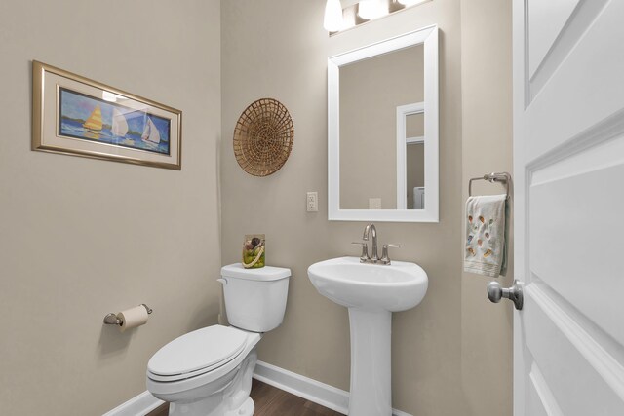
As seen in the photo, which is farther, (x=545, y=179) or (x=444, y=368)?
(x=444, y=368)

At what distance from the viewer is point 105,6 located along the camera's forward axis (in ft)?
4.96

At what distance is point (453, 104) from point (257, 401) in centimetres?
192

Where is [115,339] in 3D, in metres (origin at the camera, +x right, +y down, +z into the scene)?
(-1.03, 0.69, 1.52)

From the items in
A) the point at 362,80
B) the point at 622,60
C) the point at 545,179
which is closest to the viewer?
the point at 622,60

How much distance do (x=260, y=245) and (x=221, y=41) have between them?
153 centimetres

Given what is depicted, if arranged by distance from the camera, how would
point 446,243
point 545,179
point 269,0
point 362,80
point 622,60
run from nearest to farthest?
point 622,60 < point 545,179 < point 446,243 < point 362,80 < point 269,0

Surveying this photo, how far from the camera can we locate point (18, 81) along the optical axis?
4.02 feet

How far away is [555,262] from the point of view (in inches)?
17.3

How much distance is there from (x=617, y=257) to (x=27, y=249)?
1.79 metres

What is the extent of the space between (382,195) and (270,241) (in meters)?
0.79

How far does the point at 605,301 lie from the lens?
0.97ft

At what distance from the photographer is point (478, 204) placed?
112 cm

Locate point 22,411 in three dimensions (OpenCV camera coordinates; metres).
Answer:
(-1.21, 0.85, 1.22)

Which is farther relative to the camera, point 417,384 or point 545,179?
point 417,384

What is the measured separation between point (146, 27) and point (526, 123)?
6.55 ft

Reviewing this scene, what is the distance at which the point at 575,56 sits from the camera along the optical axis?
36 cm

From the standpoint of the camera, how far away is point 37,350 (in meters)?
1.26

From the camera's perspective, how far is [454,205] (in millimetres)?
1344

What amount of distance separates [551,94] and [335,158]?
4.09ft

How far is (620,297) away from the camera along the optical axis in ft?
0.90

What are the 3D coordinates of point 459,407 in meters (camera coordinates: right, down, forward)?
(0.67, 0.91, 1.32)
